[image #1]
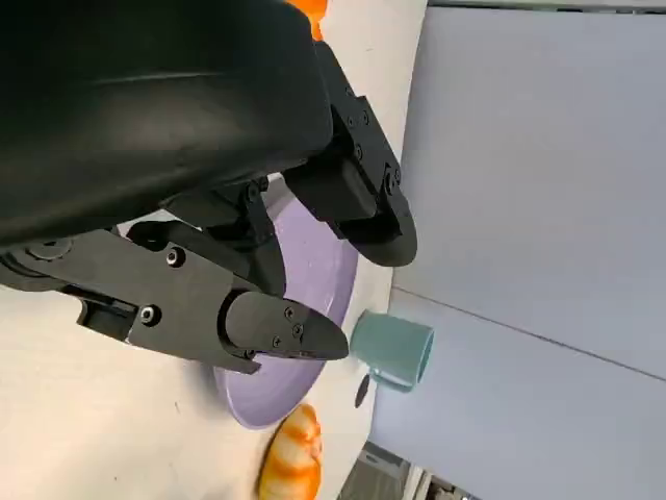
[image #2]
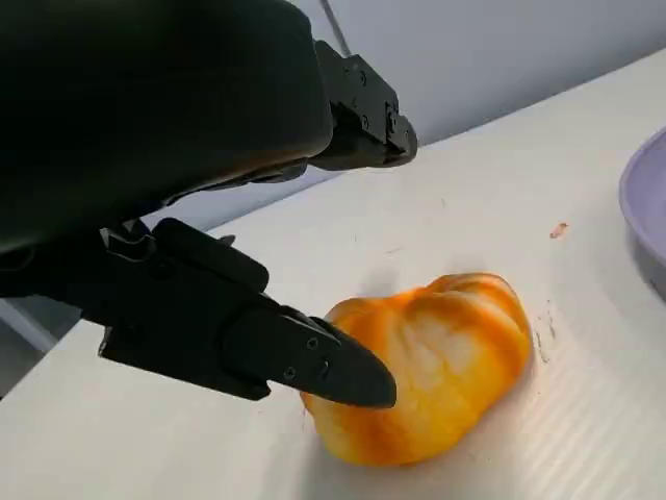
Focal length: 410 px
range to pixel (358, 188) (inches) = 16.8
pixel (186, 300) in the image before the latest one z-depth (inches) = 3.8
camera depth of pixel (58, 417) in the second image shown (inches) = 13.6
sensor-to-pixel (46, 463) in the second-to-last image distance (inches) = 7.3
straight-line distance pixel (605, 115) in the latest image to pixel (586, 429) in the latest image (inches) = 10.3
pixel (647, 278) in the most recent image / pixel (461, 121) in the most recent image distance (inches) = 10.6
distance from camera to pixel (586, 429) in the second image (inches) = 5.7
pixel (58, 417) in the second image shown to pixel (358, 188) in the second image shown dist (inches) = 13.4
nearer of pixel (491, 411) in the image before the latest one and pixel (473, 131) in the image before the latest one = pixel (473, 131) in the image before the latest one
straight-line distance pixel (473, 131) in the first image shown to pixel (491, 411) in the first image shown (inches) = 16.7
